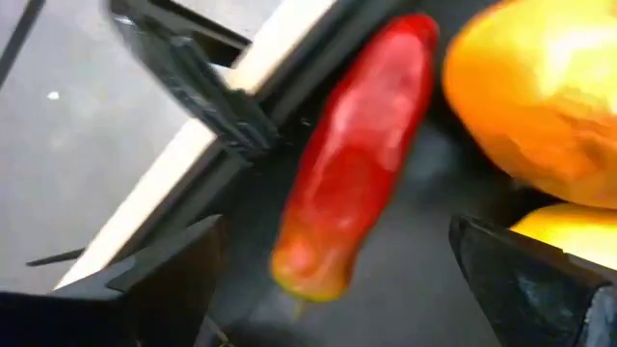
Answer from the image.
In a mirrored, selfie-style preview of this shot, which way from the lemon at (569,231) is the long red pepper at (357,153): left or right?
right

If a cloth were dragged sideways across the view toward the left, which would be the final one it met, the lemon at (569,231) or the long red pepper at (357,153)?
the long red pepper

